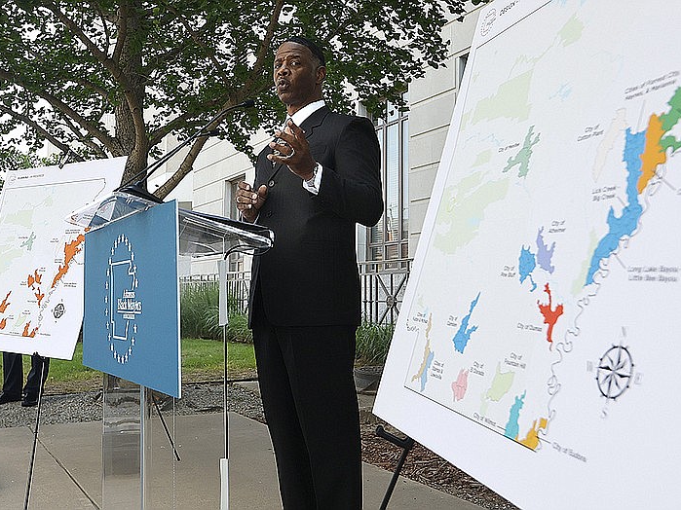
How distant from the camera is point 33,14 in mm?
6821

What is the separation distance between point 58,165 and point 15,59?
10.9ft

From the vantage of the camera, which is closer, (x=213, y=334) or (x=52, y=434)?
(x=213, y=334)

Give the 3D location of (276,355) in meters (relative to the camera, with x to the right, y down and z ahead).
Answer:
(-0.21, 0.33, 2.64)

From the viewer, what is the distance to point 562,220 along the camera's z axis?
1.34m

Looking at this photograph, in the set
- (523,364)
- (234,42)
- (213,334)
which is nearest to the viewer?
(523,364)

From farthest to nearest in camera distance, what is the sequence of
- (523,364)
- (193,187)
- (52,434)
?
(193,187) > (52,434) > (523,364)

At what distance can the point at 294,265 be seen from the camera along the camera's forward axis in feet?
8.42

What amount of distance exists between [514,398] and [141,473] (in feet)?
4.76

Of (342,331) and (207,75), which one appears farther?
(207,75)

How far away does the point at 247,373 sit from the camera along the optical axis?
36.4ft

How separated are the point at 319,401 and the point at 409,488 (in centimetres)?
210

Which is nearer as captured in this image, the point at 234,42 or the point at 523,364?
the point at 523,364

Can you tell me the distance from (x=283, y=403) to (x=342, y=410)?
0.21 m

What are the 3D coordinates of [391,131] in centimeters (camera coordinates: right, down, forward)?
(73, -178, 1166)

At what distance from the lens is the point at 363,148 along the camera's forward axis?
8.56 ft

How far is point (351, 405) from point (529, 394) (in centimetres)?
133

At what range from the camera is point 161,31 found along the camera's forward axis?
762cm

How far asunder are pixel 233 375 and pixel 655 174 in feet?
33.2

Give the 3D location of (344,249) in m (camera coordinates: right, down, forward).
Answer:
(0.01, -0.02, 2.62)

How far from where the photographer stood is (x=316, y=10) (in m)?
6.83

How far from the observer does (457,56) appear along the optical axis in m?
9.30

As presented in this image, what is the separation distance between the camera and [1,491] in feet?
14.4
